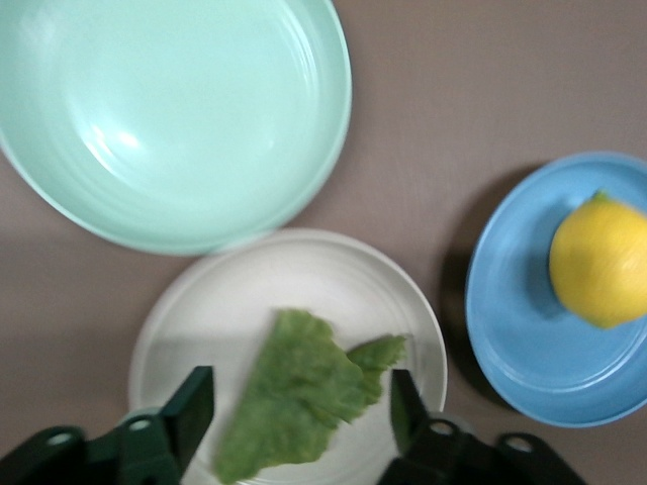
The pale beige plate at pixel 234,304 lies at roughly 10 inches from the camera.
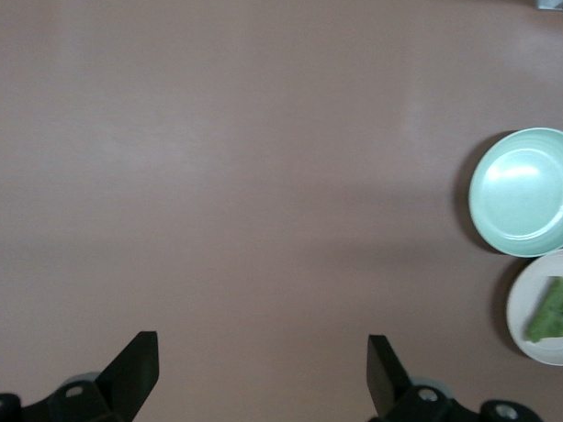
The beige plate at pixel 526,310 lies at roughly 23 inches from the camera.
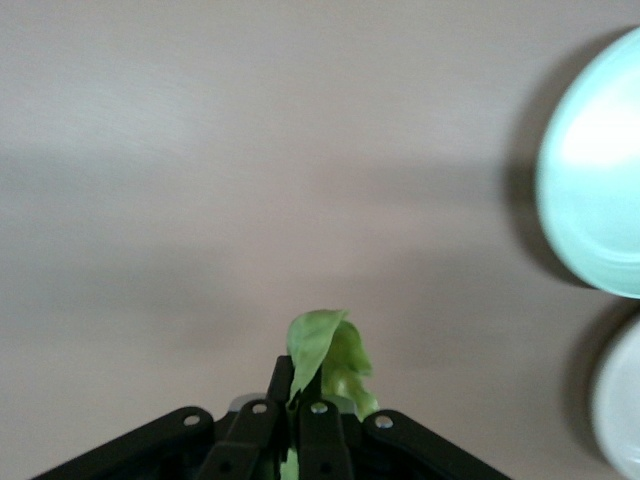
The lettuce at pixel 324,351 lies at roughly 5 inches from the camera.
